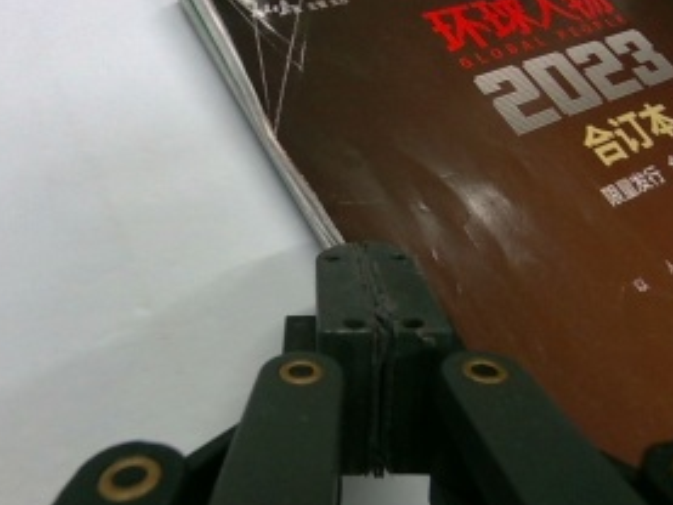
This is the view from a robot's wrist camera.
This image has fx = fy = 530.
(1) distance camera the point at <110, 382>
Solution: 3.9 in.
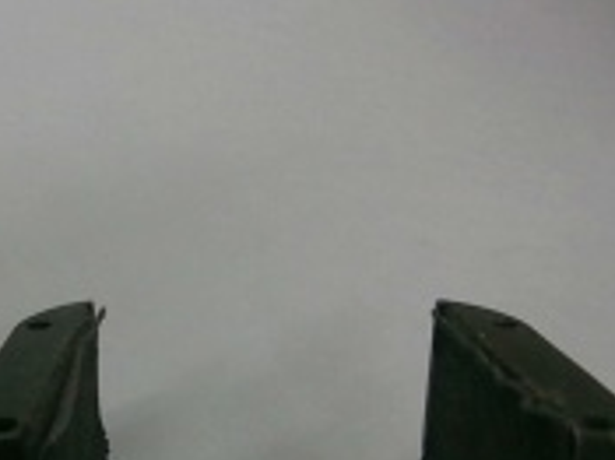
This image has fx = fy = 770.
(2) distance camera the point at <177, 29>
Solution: 7.3 in.
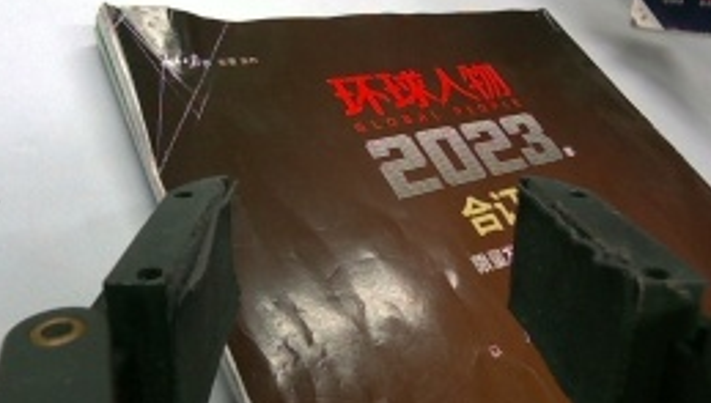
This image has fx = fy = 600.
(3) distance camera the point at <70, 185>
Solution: 5.8 in.
